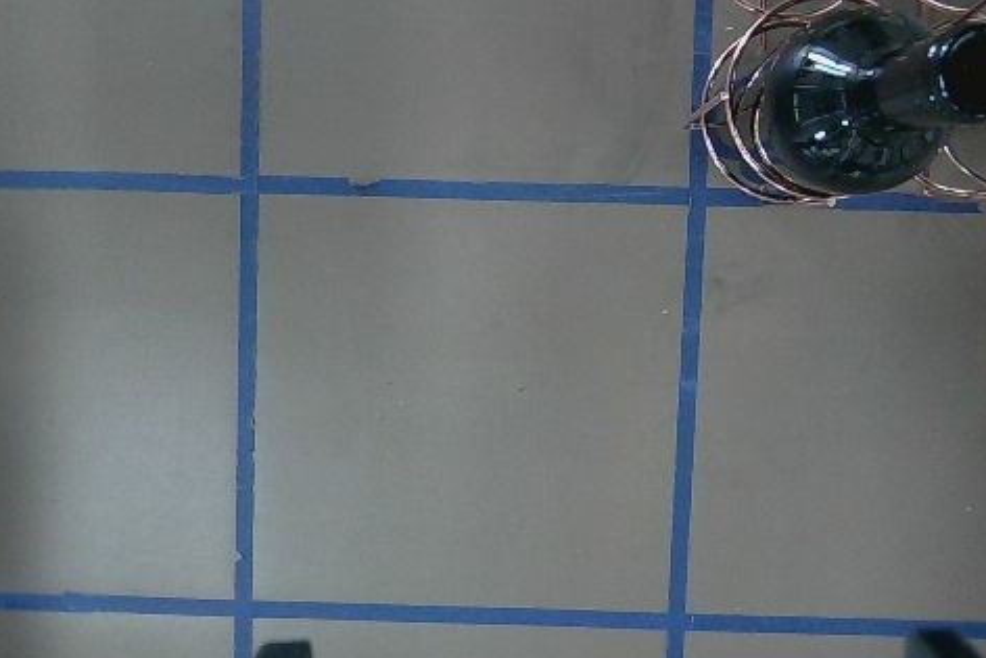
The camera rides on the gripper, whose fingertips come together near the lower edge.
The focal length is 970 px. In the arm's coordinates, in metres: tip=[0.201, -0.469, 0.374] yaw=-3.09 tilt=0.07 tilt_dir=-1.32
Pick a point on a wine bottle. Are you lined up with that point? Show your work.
Wine bottle: pixel (857, 101)
Where the gripper would land: (565, 386)
Gap right in the image ≈ 0.102 m
Gap up in the image ≈ 0.122 m
Image right, in the arm's axes = (cos(yaw), sin(yaw)) = (cos(-3.09), sin(-3.09)) = (-0.999, -0.052)
Image up, in the arm's axes = (-sin(yaw), cos(yaw)) = (0.052, -0.999)
Move = gap right × image right + gap up × image up = 0.102 × (-0.999, -0.052) + 0.122 × (0.052, -0.999) = (-0.096, -0.127) m
New position = tip + move = (0.201, -0.469) + (-0.096, -0.127) = (0.105, -0.596) m
Distance to move = √((-0.096)² + (-0.127)²) = 0.159 m
Lined up (within 0.02 m)? 0.159 ≥ 0.02, so no
